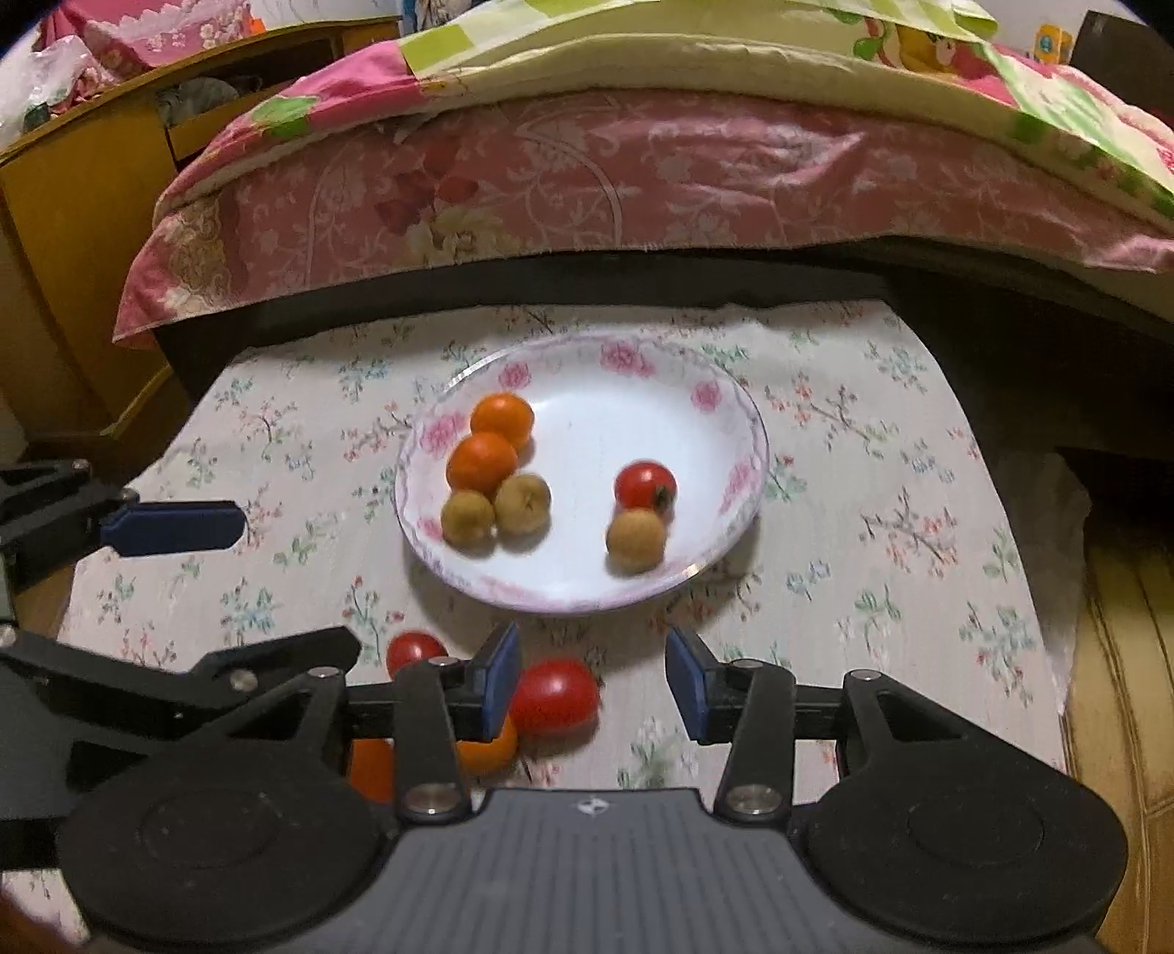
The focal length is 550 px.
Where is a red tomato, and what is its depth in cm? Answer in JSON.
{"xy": [556, 697], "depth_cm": 19.2}
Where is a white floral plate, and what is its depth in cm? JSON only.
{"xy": [613, 402], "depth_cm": 30.8}
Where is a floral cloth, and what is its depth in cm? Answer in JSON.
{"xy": [878, 555], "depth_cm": 23.8}
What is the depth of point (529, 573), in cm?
24.6
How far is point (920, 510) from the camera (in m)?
0.249
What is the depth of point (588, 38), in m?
0.253
